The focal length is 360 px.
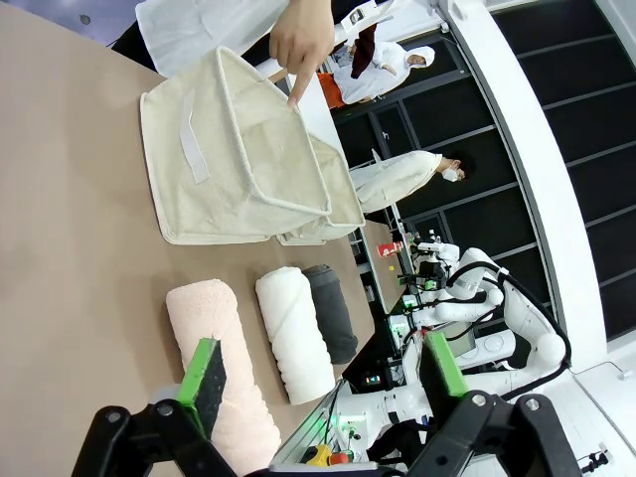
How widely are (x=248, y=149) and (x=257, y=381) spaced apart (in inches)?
16.37

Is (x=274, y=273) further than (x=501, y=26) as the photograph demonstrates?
No

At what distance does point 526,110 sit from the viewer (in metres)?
3.426

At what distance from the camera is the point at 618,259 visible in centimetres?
321.3

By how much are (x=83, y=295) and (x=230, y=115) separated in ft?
0.778

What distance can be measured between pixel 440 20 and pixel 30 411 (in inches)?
187.35

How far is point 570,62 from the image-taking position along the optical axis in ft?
10.296

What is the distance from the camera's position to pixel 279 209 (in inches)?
17.21

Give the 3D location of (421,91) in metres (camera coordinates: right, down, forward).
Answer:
(1.213, -1.790, 3.854)

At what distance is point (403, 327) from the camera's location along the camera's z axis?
2055 mm

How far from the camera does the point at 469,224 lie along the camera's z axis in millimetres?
3936

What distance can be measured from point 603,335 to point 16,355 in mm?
4921

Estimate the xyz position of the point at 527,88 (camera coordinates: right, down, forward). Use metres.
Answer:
(2.401, -1.790, 3.388)

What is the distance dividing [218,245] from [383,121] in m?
3.899

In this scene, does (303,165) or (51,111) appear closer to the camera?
(51,111)

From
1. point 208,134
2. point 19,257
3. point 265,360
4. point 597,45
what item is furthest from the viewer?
point 597,45

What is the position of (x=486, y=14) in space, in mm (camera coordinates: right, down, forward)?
(2043, -2799, 3409)

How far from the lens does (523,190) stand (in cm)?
364.3

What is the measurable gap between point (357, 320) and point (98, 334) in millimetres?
823

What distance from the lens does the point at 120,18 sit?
1352mm

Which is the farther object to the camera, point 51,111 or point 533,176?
point 533,176

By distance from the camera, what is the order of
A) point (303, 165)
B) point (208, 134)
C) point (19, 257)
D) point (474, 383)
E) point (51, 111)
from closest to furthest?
1. point (19, 257)
2. point (51, 111)
3. point (208, 134)
4. point (303, 165)
5. point (474, 383)

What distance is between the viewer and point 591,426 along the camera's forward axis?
7.415 ft
